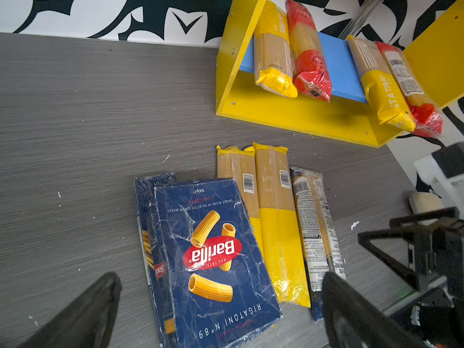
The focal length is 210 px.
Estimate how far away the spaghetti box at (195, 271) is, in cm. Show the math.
True span ≈ 15.0 cm
Opposite edges: (156, 279), (262, 259)
Span in pixels = √((262 − 156)² + (279 − 259)²) = 108 px
Distance = focal length × true span ÷ span in pixels = 210 × 15.0 ÷ 108 = 29.2 cm
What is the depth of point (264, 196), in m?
0.432
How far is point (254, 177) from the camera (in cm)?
43.8
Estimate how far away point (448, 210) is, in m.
0.277
